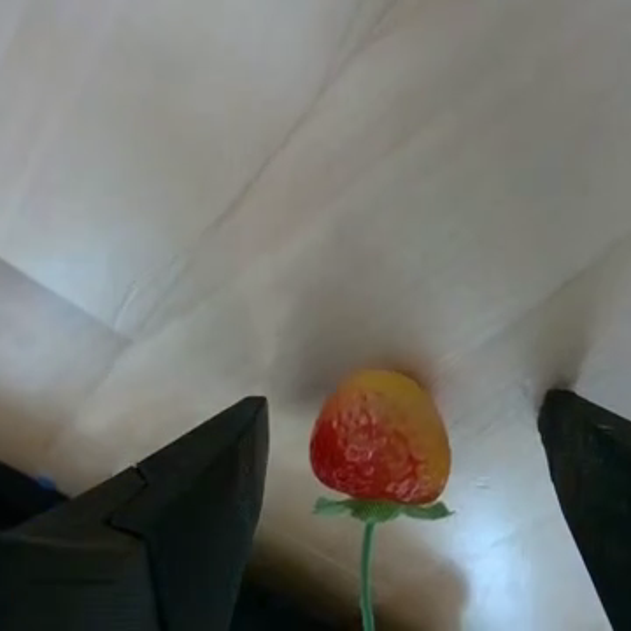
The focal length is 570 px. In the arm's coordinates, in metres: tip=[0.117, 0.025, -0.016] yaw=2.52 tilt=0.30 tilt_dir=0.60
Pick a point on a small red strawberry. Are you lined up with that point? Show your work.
Small red strawberry: pixel (377, 440)
Spot straight below the gripper: (394, 420)
Offset right in the picture ≈ -0.003 m
Offset up in the picture ≈ 0.009 m (measured parallel to the ground, though from here the point appears below the landing spot)
Picture right, in the arm's axes = (cos(yaw), sin(yaw)) = (cos(2.52), sin(2.52)) = (-0.813, 0.582)
Picture up, in the arm's axes = (-sin(yaw), cos(yaw)) = (-0.582, -0.813)
Move = offset right × picture right + offset up × picture up = -0.003 × (-0.813, 0.582) + 0.009 × (-0.582, -0.813) = (-0.003, -0.009) m
New position = tip + move = (0.117, 0.025) + (-0.003, -0.009) = (0.114, 0.016) m
Length of the move = √((-0.003)² + (-0.009)²) = 0.009 m
Lined up (within 0.02 m)? 0.009 < 0.02, so yes
